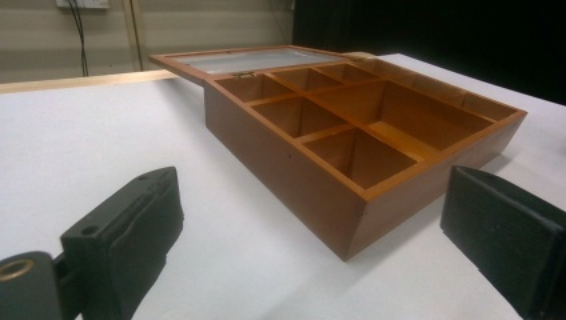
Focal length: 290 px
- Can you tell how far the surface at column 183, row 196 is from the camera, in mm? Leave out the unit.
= 210
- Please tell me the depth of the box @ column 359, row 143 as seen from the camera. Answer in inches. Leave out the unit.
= 8.8
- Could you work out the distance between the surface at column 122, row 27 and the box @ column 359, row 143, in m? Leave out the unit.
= 1.346
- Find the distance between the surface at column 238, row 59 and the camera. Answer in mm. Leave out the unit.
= 429
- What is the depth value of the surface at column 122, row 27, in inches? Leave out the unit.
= 47.6
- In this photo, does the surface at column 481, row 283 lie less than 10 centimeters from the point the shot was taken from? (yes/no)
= No
